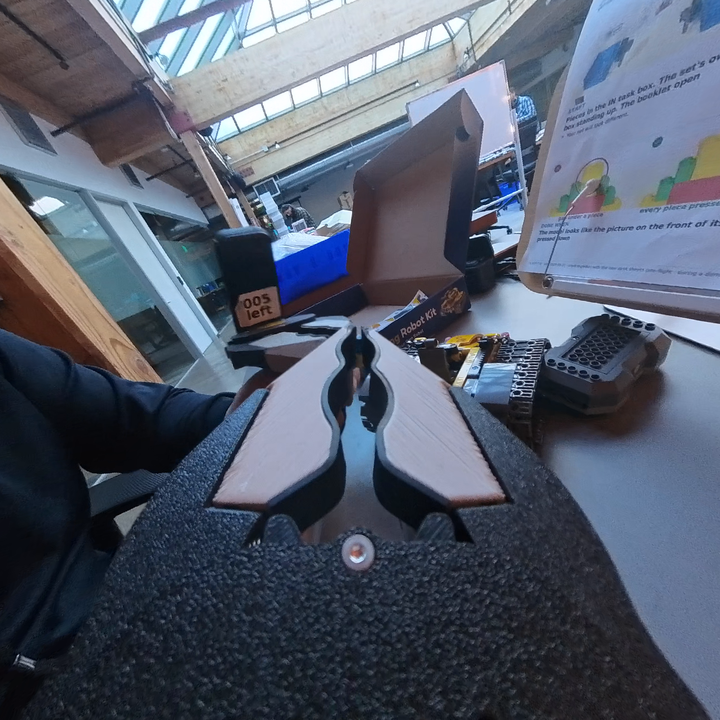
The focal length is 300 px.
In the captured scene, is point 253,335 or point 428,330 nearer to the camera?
point 253,335

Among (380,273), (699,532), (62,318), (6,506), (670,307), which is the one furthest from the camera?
(62,318)

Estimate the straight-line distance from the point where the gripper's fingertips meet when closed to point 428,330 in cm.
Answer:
32.1

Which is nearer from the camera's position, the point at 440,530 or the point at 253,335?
the point at 440,530

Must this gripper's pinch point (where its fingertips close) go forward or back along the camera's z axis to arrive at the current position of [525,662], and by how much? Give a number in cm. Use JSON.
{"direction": "back", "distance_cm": 11.2}

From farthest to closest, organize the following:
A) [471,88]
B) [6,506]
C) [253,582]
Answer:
[471,88] > [6,506] > [253,582]

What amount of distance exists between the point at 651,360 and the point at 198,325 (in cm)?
552.1

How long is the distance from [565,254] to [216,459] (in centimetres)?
35.3

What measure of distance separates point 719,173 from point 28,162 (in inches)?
184.09

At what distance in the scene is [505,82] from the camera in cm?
252.2

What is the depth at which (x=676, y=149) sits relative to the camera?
219 millimetres

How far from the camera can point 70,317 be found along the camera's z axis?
75.4cm

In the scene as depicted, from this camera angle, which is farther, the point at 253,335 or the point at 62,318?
the point at 62,318

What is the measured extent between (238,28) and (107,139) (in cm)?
252.4

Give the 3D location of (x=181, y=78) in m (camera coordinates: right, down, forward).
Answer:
(-2.396, -3.779, 4.051)

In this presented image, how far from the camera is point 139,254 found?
13.488 feet

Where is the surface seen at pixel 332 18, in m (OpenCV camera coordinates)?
(-0.375, -4.635, 4.105)

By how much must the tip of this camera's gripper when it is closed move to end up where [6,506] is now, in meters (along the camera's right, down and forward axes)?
(-0.297, 0.137, 0.102)

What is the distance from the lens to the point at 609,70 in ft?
0.854

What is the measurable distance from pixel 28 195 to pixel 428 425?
195.60 inches

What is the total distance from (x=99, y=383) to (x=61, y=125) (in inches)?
213.01

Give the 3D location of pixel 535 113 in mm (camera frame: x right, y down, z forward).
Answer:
(2448, -3443, 4218)

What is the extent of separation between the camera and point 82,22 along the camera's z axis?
285.1 centimetres

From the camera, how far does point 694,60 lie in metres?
0.209

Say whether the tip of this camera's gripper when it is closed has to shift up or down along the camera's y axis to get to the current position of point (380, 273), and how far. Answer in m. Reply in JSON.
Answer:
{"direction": "up", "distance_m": 0.181}

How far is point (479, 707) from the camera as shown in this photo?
0.122 feet

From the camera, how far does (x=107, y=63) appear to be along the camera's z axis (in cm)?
332.6
